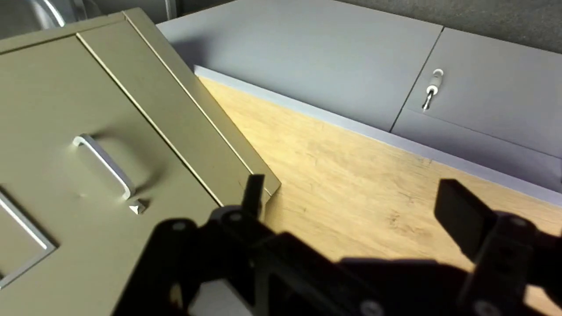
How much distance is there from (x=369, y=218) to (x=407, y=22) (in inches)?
29.54

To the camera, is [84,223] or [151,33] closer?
[84,223]

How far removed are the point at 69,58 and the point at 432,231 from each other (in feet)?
1.885

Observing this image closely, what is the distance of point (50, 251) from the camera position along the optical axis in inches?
13.68

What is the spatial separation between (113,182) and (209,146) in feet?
0.521

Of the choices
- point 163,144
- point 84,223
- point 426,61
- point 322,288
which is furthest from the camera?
point 426,61

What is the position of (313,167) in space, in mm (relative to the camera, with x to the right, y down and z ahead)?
(51, 15, 542)

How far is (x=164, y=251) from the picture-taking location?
96 millimetres

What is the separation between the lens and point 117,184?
417 mm

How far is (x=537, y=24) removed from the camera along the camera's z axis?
1012 mm

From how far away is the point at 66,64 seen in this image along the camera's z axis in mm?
428

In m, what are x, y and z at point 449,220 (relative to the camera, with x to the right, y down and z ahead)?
(0.076, 0.028, 0.148)

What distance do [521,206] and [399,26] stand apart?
72.8 cm

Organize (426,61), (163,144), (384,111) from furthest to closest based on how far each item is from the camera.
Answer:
(426,61), (384,111), (163,144)

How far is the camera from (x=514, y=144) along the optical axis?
51.1 centimetres

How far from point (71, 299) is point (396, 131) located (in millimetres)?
487

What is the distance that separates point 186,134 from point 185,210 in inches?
4.82

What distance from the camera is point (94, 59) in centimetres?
45.6

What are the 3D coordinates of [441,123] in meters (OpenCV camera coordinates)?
(0.269, -0.059, 0.546)

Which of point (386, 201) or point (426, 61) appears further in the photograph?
point (426, 61)

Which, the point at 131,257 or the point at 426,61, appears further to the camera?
the point at 426,61

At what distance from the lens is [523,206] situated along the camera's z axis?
1.306ft

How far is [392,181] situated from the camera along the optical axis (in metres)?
0.478
